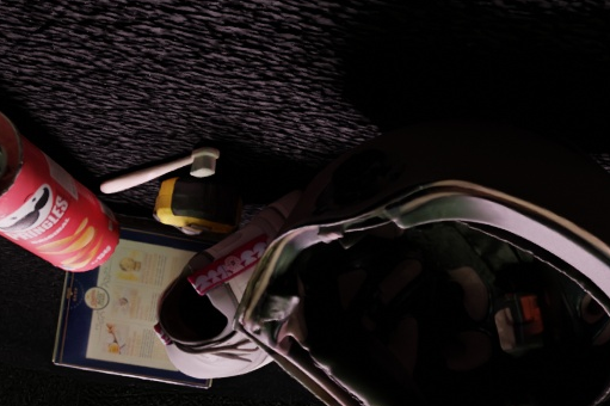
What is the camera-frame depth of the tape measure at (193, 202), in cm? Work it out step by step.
Opposite edges: (154, 203), (242, 209)
Actual span across the line of sight ~ 6.9 cm
Apparent span = sqrt((242 - 154)**2 + (209 - 203)**2) = 88 px
Focal length ~ 1100 px
Depth = focal length * actual span / apparent span = 1100 * 6.9 / 88 = 86.2 cm
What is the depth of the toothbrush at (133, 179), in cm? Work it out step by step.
Opposite edges: (101, 183), (217, 162)
Actual span across the line of sight ~ 8.7 cm
Apparent span = sqrt((217 - 101)**2 + (183 - 162)**2) = 118 px
Depth = focal length * actual span / apparent span = 1100 * 8.7 / 118 = 81.1 cm
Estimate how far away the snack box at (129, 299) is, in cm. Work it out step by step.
Opposite edges: (131, 216), (131, 377)
Actual span across the line of sight ~ 14.7 cm
Apparent span = 377 - 216 = 161 px
Depth = focal length * actual span / apparent span = 1100 * 14.7 / 161 = 100.4 cm
